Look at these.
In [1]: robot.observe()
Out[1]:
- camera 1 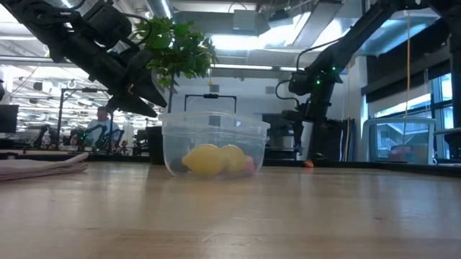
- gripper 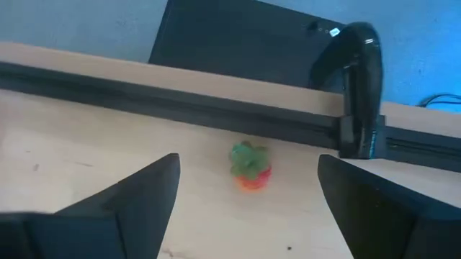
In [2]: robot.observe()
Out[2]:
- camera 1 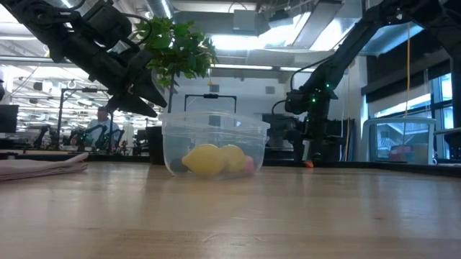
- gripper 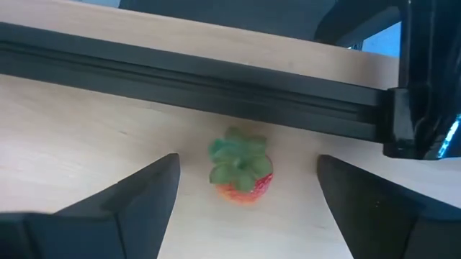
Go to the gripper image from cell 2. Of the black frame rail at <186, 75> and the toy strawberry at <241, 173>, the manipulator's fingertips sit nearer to the toy strawberry.
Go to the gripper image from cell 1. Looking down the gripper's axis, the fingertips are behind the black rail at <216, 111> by 4.6cm.
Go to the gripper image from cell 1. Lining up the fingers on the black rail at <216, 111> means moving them 2.0cm to the left and 1.5cm up.
